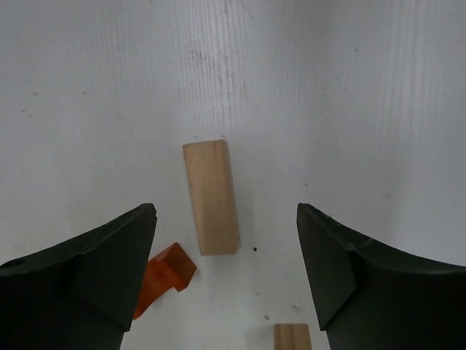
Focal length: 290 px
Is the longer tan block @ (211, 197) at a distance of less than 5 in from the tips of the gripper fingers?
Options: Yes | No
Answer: Yes
